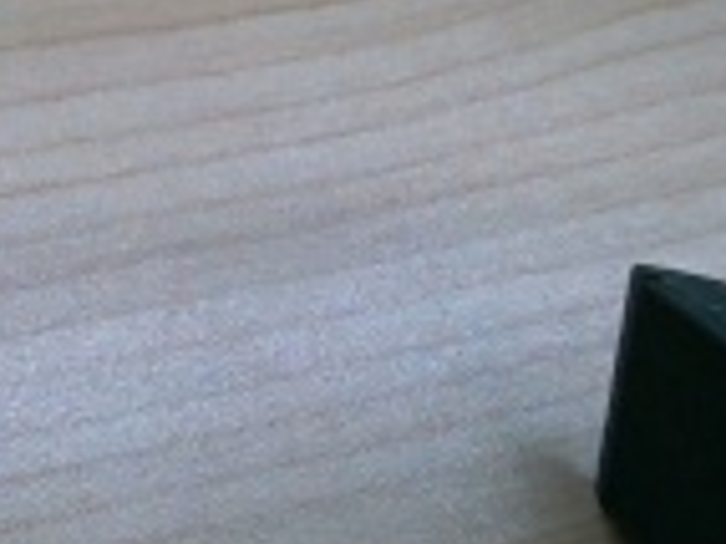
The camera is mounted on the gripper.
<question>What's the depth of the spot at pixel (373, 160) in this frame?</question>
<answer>12.8 cm</answer>
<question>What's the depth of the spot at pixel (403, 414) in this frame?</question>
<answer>11.4 cm</answer>
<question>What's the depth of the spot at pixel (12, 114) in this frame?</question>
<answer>12.1 cm</answer>
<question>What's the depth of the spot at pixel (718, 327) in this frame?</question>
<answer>8.9 cm</answer>
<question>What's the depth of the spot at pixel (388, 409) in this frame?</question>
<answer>11.4 cm</answer>
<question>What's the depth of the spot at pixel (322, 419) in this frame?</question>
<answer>11.2 cm</answer>
